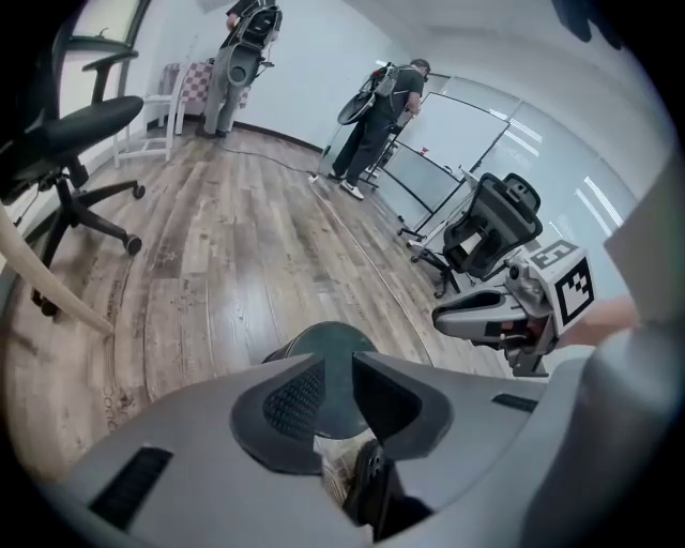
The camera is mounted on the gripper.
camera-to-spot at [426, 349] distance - 78.3 cm
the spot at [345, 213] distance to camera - 130.6 cm
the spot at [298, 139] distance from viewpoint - 224.5 cm
